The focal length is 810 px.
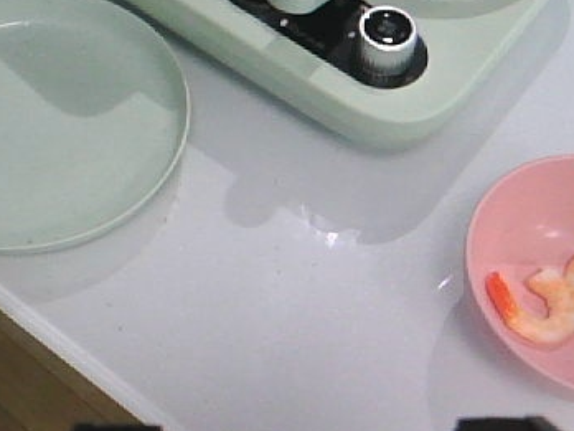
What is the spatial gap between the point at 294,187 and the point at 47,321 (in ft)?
0.514

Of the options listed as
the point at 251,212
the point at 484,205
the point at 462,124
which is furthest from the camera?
the point at 462,124

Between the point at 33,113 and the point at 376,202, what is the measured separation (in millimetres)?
208

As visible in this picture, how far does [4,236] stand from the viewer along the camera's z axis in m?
0.439

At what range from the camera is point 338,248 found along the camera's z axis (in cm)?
45.6

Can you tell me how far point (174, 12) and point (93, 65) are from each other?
0.211ft

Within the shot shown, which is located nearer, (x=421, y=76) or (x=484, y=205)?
(x=484, y=205)

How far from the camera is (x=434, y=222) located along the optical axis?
18.48 inches

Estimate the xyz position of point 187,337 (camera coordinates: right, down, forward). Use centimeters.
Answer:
(-5.2, 6.4, 42.2)

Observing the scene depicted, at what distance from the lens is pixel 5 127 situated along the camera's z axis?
0.476 meters

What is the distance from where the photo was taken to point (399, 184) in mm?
481

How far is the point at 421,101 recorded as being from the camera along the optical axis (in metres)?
0.436

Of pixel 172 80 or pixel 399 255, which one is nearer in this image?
pixel 399 255

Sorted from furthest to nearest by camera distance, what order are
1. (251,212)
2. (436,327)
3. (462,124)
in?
(462,124) → (251,212) → (436,327)

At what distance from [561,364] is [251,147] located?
0.697 ft

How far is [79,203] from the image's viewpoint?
0.452 m

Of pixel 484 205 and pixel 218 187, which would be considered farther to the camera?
pixel 218 187

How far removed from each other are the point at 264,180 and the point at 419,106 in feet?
0.328

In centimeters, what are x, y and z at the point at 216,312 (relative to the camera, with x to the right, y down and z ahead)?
(-3.7, 5.2, 43.1)

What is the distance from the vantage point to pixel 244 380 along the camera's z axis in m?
0.413

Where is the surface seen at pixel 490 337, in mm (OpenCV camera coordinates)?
(97, 58, 384)

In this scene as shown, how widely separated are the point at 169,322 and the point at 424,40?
0.209m

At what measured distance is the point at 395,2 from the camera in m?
0.470
